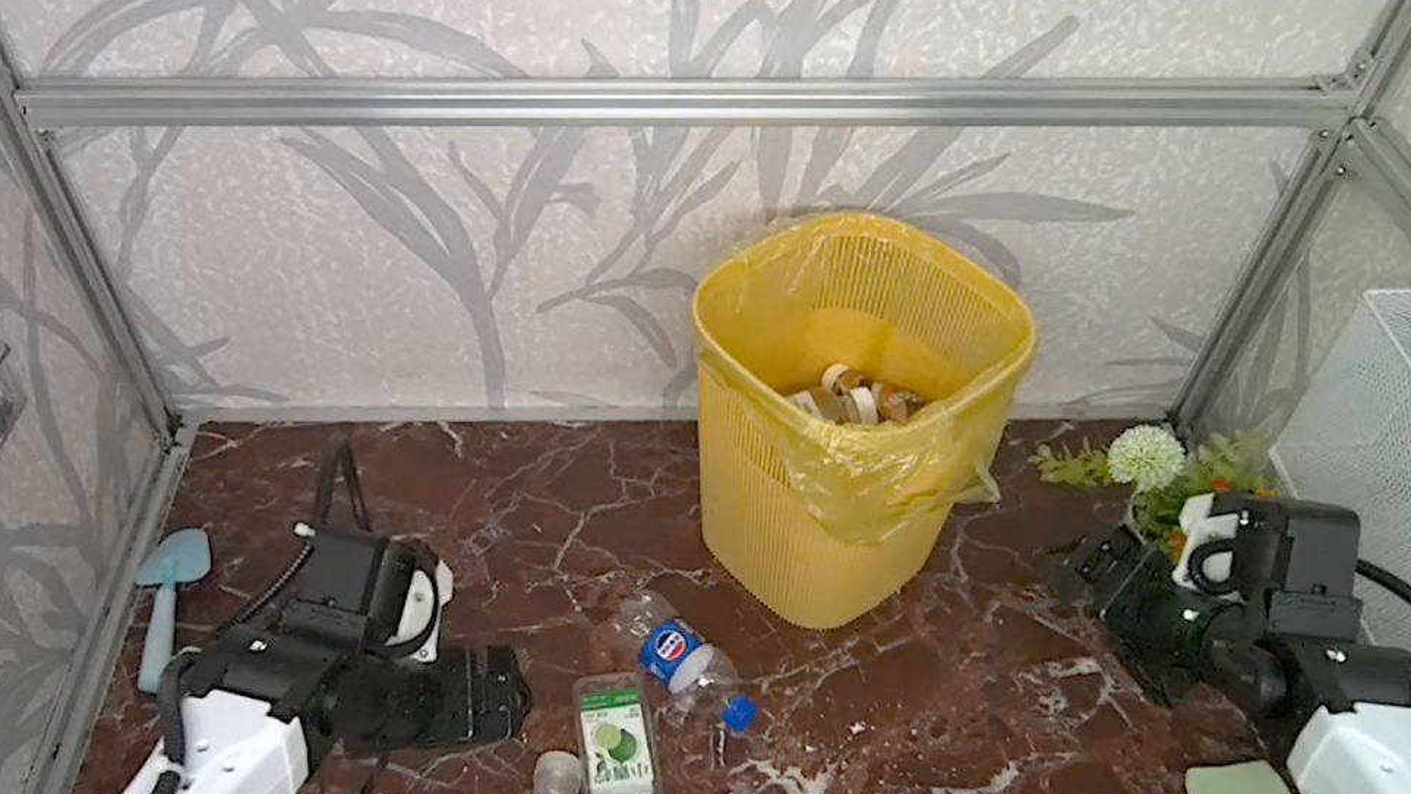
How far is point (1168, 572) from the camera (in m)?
0.742
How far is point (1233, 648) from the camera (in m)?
0.628
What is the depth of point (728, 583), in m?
1.097
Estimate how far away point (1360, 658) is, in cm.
58.3
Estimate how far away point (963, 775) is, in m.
0.959
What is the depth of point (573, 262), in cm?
113.3
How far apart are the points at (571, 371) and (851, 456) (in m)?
0.508
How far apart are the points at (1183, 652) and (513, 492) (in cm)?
69.2
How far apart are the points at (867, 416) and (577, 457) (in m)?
0.351
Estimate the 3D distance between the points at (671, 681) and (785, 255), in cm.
40.3
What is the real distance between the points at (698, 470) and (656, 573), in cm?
12.0
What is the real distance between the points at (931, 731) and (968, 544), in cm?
23.1
